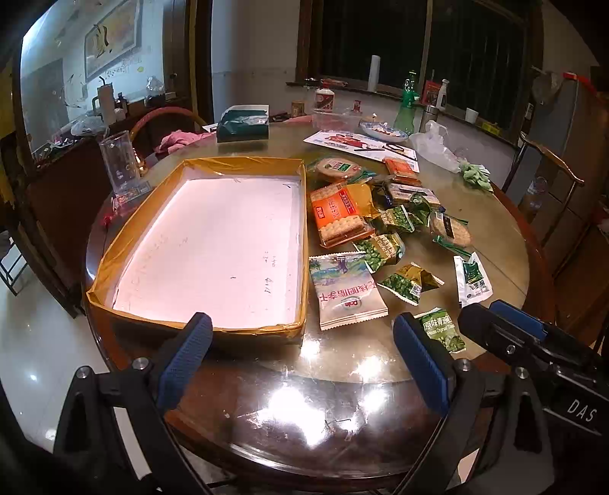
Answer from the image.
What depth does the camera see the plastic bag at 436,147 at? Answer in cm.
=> about 54.8 cm
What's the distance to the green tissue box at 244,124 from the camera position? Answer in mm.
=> about 537 mm
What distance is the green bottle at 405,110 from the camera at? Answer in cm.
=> about 77.5 cm
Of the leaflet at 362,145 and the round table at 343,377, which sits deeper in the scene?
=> the leaflet
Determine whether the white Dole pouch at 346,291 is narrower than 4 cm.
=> no
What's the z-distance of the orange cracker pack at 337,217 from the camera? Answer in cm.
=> about 29.2 cm
